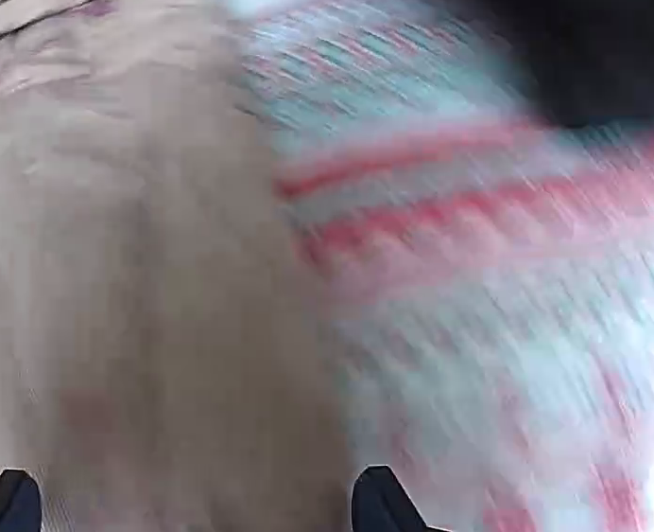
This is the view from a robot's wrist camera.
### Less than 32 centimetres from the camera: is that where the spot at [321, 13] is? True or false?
true

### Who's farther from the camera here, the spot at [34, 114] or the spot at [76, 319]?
The spot at [34, 114] lies farther out.

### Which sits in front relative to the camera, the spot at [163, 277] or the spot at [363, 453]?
That would be the spot at [363, 453].

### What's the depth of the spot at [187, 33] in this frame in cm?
It's 22.3 centimetres away.

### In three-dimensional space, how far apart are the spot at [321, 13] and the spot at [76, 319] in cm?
Looks like 17.5 centimetres.

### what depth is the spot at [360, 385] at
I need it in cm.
The camera is 14.9 centimetres from the spot at [360, 385].

